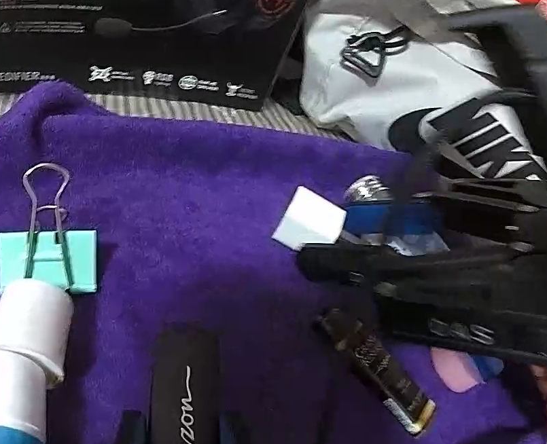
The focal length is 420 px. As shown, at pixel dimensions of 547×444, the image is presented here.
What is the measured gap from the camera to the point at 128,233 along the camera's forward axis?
0.189 m

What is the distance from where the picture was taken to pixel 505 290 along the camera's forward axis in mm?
119

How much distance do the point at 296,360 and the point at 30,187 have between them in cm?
15.0

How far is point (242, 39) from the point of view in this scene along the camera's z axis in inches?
10.91

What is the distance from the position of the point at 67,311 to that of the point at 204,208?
0.102 metres

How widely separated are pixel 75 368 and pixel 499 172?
0.297 metres

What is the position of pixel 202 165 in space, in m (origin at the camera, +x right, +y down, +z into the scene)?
(-0.038, -0.031, 0.226)

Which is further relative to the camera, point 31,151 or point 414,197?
point 414,197

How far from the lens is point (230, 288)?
19.1cm

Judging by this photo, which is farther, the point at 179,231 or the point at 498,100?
the point at 498,100

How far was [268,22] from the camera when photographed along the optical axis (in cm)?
27.2

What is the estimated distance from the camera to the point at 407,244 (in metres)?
0.223

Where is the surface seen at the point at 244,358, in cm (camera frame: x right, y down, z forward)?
(-1.2, 5.7, 16.9)

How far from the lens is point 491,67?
10.96 inches

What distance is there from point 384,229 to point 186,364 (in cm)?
14.2

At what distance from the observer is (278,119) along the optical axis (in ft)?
1.106

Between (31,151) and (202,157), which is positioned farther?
(202,157)
